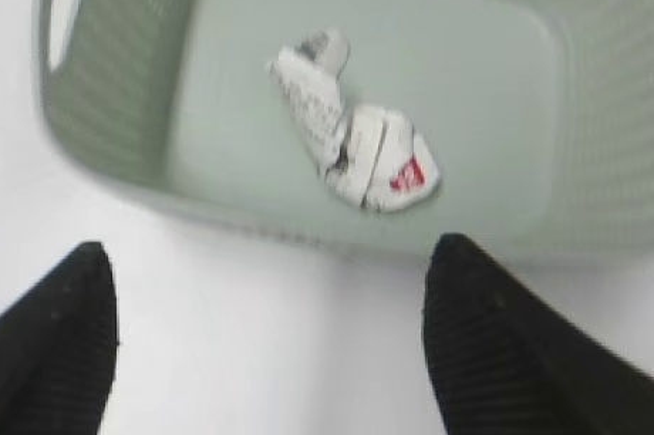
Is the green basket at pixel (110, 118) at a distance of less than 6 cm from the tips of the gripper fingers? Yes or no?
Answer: No
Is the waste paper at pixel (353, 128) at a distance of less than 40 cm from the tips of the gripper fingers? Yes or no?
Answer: Yes
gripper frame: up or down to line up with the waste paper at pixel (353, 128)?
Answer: Down
